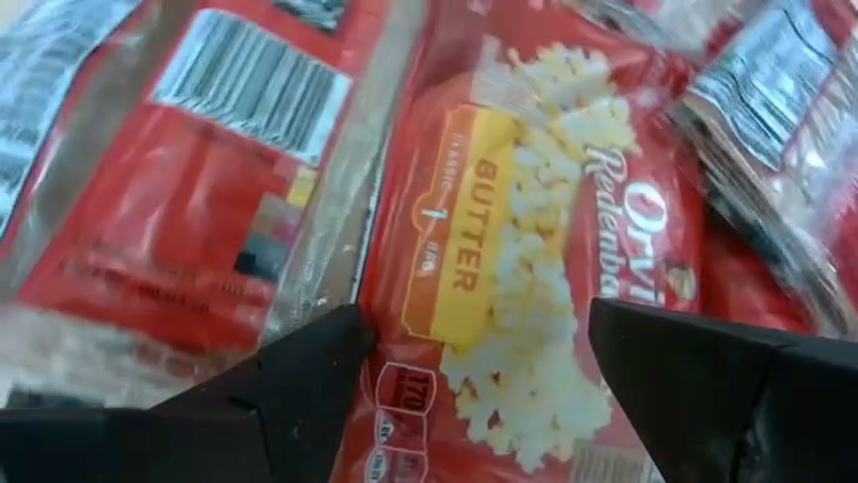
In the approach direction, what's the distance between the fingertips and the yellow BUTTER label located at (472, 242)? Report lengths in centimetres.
1.8 centimetres
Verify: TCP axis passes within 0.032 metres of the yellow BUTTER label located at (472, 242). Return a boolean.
true
